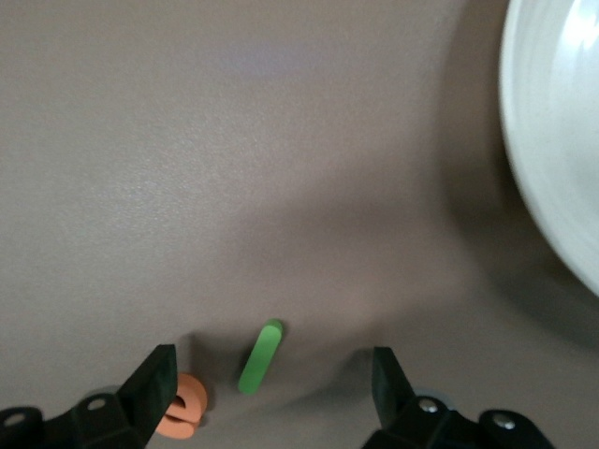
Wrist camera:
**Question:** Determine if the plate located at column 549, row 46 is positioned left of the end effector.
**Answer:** No.

